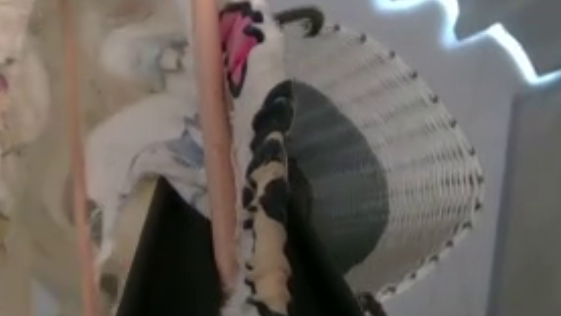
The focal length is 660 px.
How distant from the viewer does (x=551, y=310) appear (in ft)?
4.346

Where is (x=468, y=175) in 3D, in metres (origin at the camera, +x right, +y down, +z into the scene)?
(0.227, 0.022, 0.858)

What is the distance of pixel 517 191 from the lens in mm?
1494

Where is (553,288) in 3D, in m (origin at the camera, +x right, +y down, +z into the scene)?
(0.512, 0.250, 1.342)

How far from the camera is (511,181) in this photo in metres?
1.519

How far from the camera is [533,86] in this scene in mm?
1592

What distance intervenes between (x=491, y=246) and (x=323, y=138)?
0.615m

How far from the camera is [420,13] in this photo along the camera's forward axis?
1479mm

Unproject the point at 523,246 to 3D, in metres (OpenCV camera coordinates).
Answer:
(0.485, 0.181, 1.429)

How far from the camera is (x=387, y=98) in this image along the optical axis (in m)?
0.870

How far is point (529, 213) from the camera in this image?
1453mm

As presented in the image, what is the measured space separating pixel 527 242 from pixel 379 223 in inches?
23.78

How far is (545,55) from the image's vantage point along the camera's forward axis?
5.131ft

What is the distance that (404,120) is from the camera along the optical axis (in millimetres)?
884
